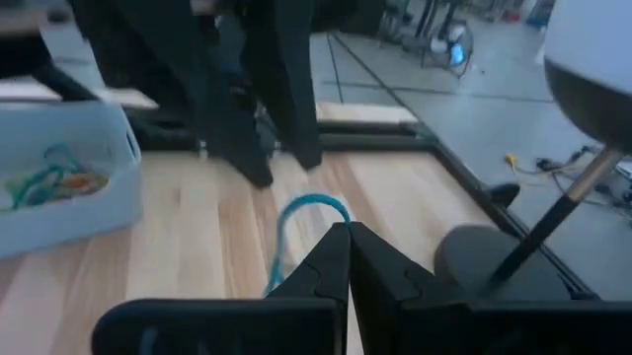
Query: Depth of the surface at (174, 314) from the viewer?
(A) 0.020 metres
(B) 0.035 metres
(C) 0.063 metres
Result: (B) 0.035 metres
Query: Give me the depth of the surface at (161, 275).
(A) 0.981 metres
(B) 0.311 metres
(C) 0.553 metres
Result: (B) 0.311 metres
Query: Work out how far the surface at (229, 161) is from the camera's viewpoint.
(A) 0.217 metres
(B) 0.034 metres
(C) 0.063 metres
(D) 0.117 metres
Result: (D) 0.117 metres
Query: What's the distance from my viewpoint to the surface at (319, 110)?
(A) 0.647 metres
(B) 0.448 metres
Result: (A) 0.647 metres
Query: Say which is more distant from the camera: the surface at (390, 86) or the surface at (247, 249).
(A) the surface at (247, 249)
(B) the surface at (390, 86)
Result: (B) the surface at (390, 86)
